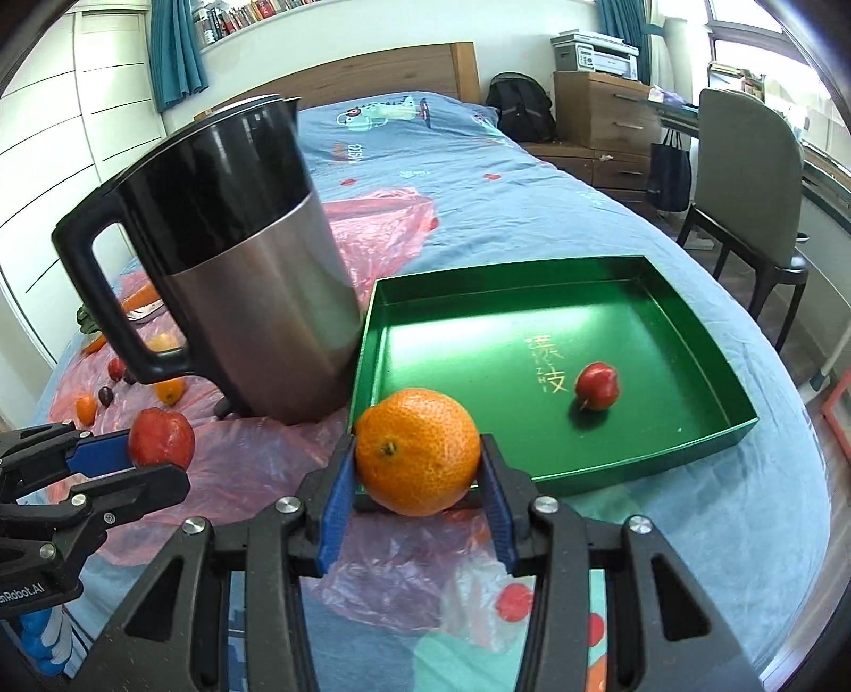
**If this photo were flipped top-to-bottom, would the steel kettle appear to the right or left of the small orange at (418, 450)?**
left

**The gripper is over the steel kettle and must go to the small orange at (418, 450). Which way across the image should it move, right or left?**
right

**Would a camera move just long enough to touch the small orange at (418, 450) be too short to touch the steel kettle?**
yes

